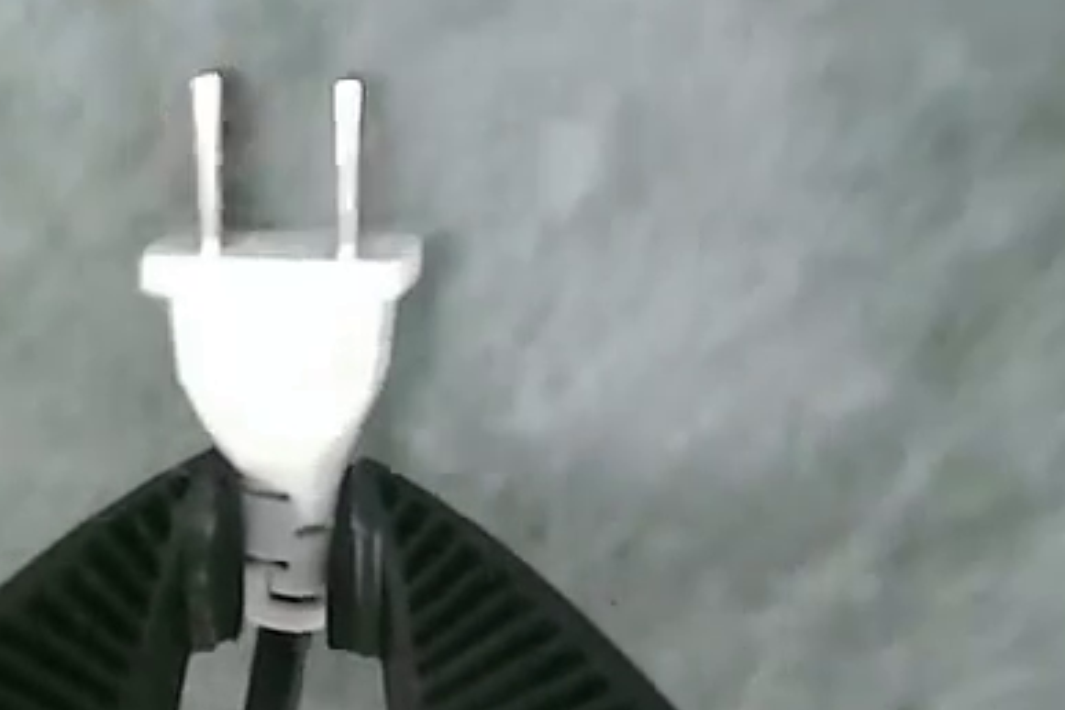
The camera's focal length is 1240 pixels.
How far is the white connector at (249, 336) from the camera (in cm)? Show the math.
True size ≈ 2.0 cm
Opposite edges: (172, 316), (385, 373)
Apparent size = sqrt((385 - 172)^2 + (373 - 316)^2) = 220 px
Distance from the camera = focal length * true size / apparent size = 1240 * 2.0 / 220 = 11.3 cm
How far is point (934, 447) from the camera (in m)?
0.14
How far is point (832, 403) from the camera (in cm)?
13.5
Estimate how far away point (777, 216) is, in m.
0.12
